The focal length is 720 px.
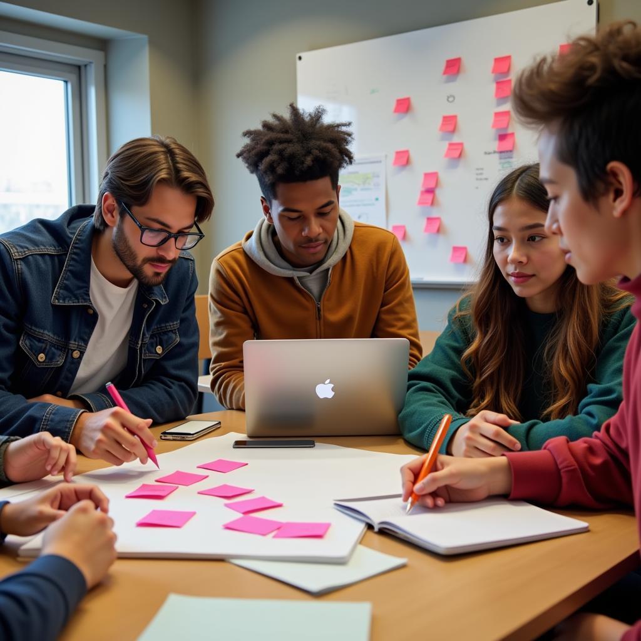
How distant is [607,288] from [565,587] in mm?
778

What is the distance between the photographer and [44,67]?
3830 mm

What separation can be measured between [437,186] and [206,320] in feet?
4.13

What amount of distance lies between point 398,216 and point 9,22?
2137 millimetres

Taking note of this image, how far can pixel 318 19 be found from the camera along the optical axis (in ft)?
12.2

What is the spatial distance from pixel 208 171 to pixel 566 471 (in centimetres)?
352

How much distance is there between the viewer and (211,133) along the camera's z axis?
4.24 meters

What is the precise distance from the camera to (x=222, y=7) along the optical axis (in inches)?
161

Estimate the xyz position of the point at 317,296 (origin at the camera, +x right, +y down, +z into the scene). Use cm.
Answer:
(-1, -7, 209)

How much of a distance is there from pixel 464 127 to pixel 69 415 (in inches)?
95.5

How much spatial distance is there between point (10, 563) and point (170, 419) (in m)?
0.77

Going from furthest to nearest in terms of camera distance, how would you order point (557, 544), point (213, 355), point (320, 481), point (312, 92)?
point (312, 92) > point (213, 355) > point (320, 481) > point (557, 544)

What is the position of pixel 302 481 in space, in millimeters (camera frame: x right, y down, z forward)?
(-31, 268, 1207)

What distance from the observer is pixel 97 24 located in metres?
3.69

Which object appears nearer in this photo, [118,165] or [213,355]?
[118,165]

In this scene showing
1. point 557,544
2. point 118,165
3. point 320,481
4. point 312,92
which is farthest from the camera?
point 312,92

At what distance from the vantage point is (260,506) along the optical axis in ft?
3.50

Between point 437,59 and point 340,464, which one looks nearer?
point 340,464

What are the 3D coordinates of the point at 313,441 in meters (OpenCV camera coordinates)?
(-0.01, 0.24, 1.46)

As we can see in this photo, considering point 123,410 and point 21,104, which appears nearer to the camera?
point 123,410

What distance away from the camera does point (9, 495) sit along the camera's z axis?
1132mm

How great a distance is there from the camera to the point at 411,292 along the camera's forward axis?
219cm

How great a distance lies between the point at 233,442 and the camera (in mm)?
1457
